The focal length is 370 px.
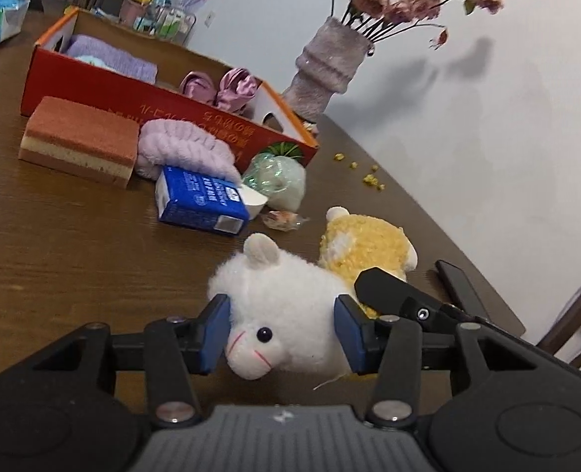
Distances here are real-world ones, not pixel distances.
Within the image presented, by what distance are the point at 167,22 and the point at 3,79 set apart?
6.107ft

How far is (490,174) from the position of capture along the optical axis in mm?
704

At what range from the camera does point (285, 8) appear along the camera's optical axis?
1306 millimetres

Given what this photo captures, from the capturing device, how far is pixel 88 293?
0.200 meters

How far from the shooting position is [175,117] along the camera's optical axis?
339 millimetres

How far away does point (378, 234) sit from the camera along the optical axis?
0.214 metres

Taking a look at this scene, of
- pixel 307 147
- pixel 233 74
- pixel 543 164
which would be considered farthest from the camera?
pixel 543 164

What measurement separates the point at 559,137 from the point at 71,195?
2.632ft

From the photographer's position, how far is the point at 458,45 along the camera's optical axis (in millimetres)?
756

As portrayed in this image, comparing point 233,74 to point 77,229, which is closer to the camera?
point 77,229

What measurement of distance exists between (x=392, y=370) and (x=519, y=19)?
3.008ft

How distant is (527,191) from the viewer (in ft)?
2.106

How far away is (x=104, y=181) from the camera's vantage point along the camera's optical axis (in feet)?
0.918

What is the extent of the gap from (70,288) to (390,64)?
961 mm

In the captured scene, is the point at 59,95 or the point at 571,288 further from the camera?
the point at 571,288

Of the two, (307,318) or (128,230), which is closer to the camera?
(307,318)

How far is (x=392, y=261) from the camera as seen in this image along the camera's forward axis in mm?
209

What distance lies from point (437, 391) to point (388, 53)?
2.930 feet

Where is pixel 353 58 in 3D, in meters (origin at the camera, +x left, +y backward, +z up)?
(-0.141, -0.751, 0.391)

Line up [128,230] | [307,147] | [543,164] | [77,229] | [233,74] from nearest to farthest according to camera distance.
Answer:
[77,229] → [128,230] → [307,147] → [233,74] → [543,164]

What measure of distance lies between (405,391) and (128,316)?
7.28 inches

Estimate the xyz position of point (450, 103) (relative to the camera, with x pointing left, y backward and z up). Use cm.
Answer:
(-37.9, -77.8, 30.8)

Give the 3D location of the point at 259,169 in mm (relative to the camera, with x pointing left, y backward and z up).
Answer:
(32, -379, 68)
